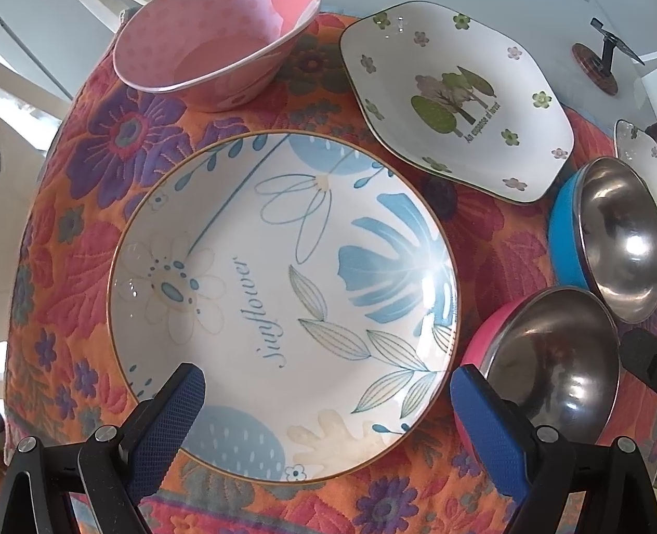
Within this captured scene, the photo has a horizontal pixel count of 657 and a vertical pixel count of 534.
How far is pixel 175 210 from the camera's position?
0.166m

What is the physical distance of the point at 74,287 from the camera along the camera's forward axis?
0.172 m

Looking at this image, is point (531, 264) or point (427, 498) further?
point (531, 264)

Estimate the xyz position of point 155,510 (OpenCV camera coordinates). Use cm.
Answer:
(-12.5, 17.4, 15.4)

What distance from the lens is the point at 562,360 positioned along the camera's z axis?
152mm

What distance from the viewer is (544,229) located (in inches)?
7.91

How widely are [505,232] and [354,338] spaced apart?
0.131m

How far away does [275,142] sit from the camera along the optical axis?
6.66 inches

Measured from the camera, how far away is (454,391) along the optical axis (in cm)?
10.2

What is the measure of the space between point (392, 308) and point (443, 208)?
77 mm

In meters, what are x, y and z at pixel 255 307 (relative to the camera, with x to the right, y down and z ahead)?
(-0.041, 0.023, 0.174)

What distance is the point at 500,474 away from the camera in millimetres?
62

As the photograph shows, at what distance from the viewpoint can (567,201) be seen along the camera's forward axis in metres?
0.159

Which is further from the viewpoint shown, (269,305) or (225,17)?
(225,17)

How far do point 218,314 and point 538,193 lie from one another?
0.704ft

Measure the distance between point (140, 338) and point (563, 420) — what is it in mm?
263

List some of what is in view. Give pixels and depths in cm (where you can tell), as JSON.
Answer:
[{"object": "pink bowl", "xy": [214, 40], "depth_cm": 20.3}, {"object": "pink-sided steel bowl", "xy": [552, 362], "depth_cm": 15.5}, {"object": "white forest plate", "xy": [454, 97], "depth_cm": 21.0}, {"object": "blue-sided steel bowl", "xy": [615, 243]}]

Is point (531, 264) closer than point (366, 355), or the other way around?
point (366, 355)
